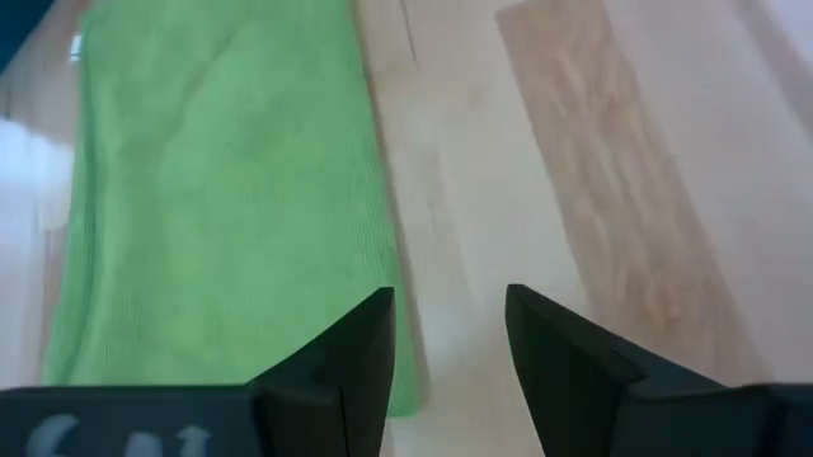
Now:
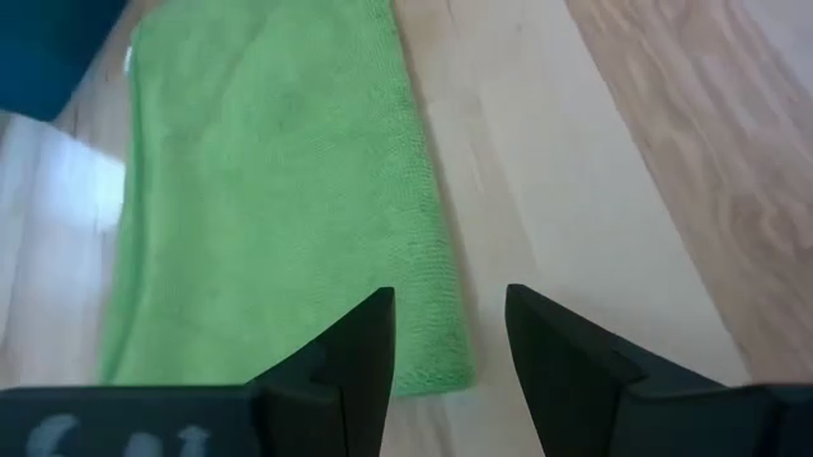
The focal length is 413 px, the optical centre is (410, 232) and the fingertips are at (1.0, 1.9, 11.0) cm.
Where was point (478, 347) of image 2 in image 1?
[424, 380]
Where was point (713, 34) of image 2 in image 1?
[627, 132]
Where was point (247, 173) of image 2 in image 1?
[210, 194]
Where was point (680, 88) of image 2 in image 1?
[599, 173]
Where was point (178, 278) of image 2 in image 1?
[136, 290]
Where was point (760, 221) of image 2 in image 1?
[644, 295]
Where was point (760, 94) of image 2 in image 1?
[656, 189]
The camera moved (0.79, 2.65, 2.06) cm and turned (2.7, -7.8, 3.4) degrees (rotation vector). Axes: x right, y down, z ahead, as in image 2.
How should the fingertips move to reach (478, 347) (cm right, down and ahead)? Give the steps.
In image 1: (424, 380)
Lens distortion: small
With the camera's turn undone = (424, 380) rotated by (-2.7, 7.8, -3.4) degrees = (491, 402)
Parallax in y = 402 - 347 = 55 px
Pixels from centre = 402 - 232 = 170 px
Depth = (focal length × move down - pixels from centre × move ahead) / parallax = (413 × 2.65 - 170 × 2.06) / 55 = (1094.45 - 350.2) / 55 = 744.25 / 55 = 13.5 cm
Right of the camera = (x - centre x) × depth / focal length = (478 - 410) × 13.5 / 413 = 2.2 cm
Down from the camera = (y - centre y) × depth / focal length = (347 - 232) × 13.5 / 413 = 3.8 cm
From the fingertips = (right, down, depth) - fingertips = (2.2, 3.8, 13.5) - (1.0, 1.9, 11.0) = (1.2, 1.9, 2.5) cm
Is that point where the fingertips would close? no
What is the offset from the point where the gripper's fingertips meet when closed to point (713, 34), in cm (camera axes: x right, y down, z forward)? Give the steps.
In image 1: (627, 132)
Lens distortion: small
With the camera's turn undone = (627, 132) rotated by (-2.7, 7.8, -3.4) degrees = (695, 129)
Parallax in y = 129 - 34 = 95 px
Pixels from centre = 129 - 232 = -103 px
Depth = (focal length × move down - pixels from centre × move ahead) / parallax = (413 × 2.65 - (-103) × 2.06) / 95 = (1094.45 - (-212.18)) / 95 = 1306.63 / 95 = 13.8 cm
Right of the camera ≈ 10.3 cm
Down from the camera ≈ -6.7 cm
From the fingertips = (right, down, depth) - fingertips = (10.3, -6.7, 13.8) - (1.0, 1.9, 11.0) = (9.3, -8.6, 2.8) cm
Is that point where the fingertips would close? no
